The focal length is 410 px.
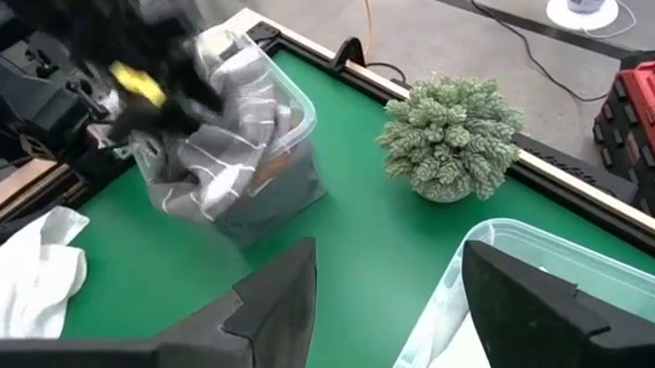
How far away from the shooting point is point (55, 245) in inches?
21.98

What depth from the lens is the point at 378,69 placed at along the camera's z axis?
1897mm

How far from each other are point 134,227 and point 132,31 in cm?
32.7

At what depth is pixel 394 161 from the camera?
450 millimetres

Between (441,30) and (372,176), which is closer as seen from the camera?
(372,176)

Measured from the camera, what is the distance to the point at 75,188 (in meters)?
0.649

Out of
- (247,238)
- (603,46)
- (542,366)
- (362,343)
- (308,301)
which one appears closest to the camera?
(542,366)

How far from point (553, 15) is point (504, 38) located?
0.238 m

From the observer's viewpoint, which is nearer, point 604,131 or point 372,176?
point 372,176

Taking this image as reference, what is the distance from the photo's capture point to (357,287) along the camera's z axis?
46.7 centimetres

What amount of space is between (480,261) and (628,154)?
53.11 inches

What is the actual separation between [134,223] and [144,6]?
0.345m

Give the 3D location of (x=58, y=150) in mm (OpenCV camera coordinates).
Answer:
(-373, -47, 581)

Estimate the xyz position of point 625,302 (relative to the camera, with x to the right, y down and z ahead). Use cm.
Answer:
(21.6, 8.6, 27.7)

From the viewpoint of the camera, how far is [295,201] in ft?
1.714

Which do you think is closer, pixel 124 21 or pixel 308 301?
pixel 308 301

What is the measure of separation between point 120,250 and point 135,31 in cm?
33.8

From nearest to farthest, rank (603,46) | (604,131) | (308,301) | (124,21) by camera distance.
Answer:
(308,301) < (124,21) < (604,131) < (603,46)

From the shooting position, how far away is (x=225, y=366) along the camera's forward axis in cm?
4.8

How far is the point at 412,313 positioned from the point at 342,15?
2.055 metres

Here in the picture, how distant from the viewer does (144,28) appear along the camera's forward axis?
0.362 meters

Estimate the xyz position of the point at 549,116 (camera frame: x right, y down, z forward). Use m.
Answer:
(0.864, -0.262, 1.515)

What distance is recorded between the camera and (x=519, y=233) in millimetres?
309
